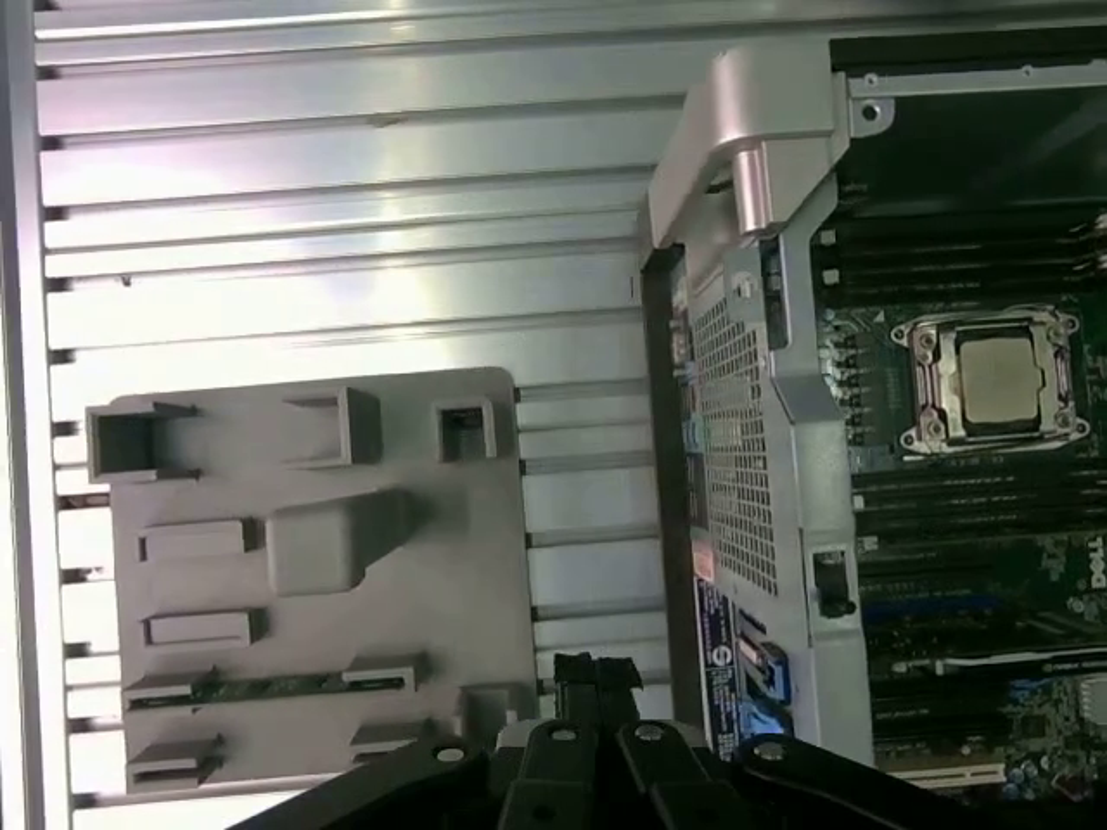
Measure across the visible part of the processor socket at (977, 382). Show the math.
Real size ≈ 8.3 cm
Edges: (915, 388), (1070, 375)
Size in the image = √((1070 - 915)² + (388 - 375)²) = 156 px
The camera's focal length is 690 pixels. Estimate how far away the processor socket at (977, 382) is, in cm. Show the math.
Depth = focal length · real size / size in the image = 690 · 8.3 / 156 = 36.7 cm
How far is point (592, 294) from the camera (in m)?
0.377
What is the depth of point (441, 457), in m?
0.331
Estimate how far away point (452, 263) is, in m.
0.377
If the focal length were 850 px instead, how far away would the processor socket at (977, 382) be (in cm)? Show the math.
Depth = focal length · real size / size in the image = 850 · 8.3 / 156 = 45.2 cm
